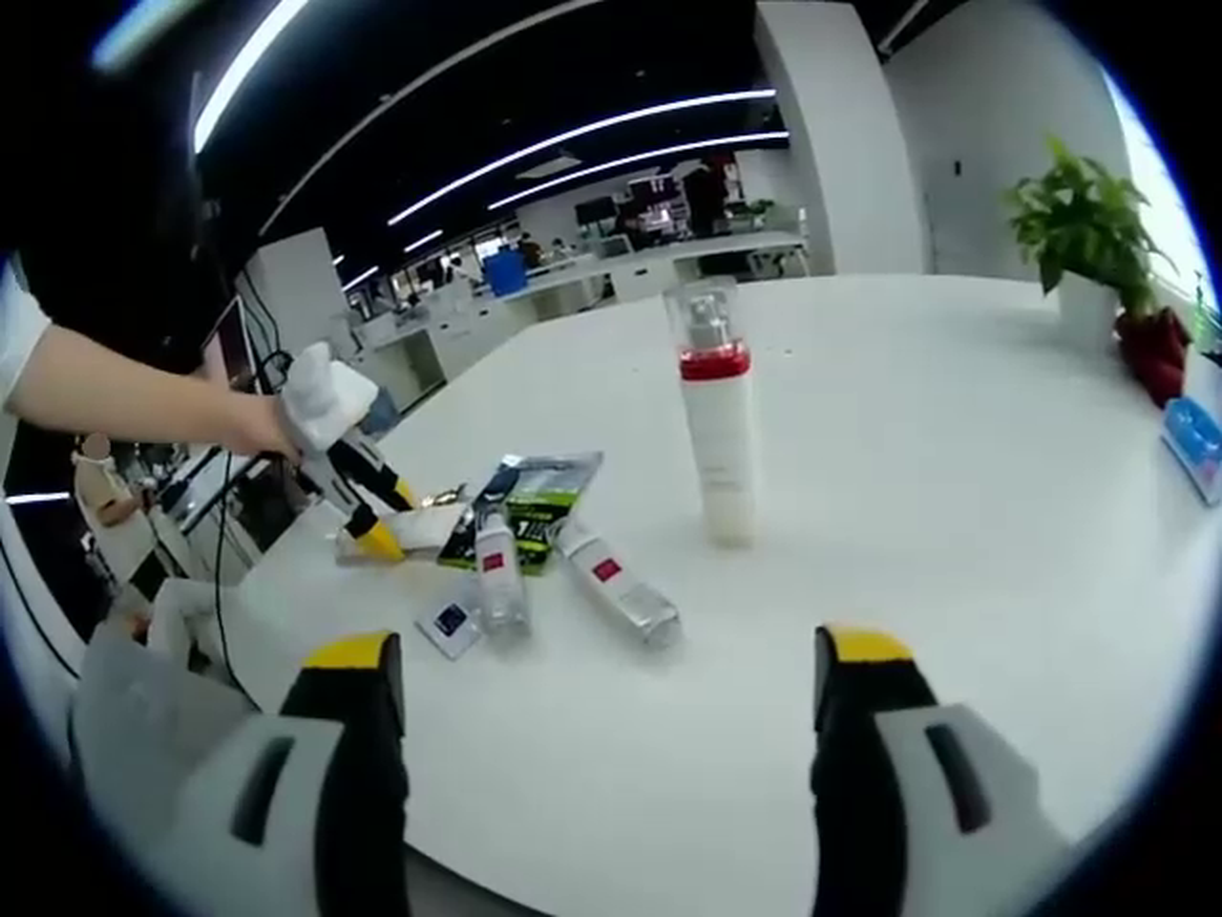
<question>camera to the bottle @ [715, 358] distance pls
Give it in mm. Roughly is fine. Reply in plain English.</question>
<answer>From the viewpoint of this photo, the bottle @ [715, 358] is 193mm away.</answer>
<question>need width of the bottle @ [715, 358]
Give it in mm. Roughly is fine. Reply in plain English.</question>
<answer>A gripper closing on the bottle @ [715, 358] needs an opening of about 35mm.</answer>
